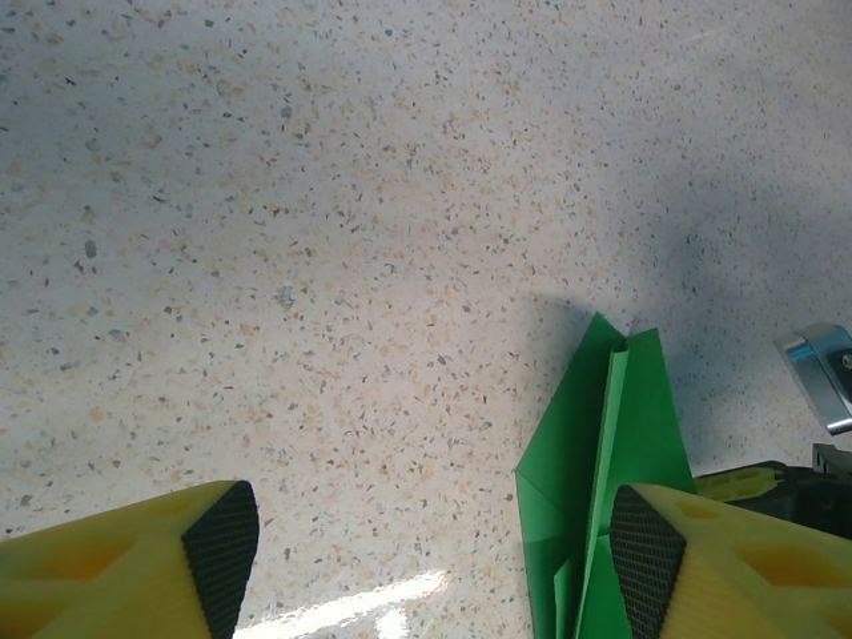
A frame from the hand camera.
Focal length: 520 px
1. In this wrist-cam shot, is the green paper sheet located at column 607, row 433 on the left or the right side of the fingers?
My answer: right.
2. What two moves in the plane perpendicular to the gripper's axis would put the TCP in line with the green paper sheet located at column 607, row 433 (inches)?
Go 3.2 in to the right and 3.3 in down.
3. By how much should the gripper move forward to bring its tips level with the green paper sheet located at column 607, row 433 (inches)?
4.9 in or so.
